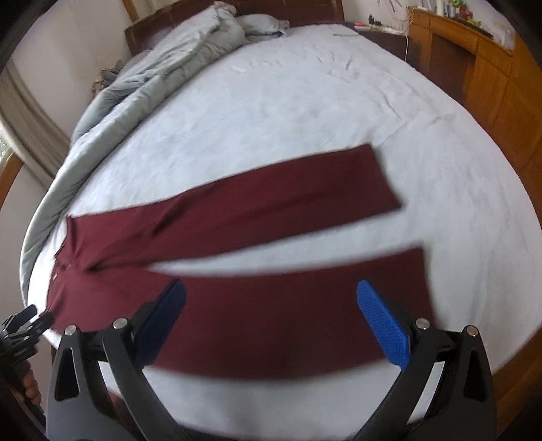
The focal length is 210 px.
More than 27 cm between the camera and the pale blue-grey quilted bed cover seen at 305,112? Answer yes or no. Yes.
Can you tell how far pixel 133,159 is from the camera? Close to 44.3 cm.
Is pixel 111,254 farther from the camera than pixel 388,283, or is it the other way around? My answer is pixel 111,254.
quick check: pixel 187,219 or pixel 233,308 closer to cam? Pixel 233,308 sits closer.
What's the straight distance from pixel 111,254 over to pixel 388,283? Just about 43.3 cm.
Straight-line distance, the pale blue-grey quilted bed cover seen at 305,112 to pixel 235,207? Looks like 23.8 cm.
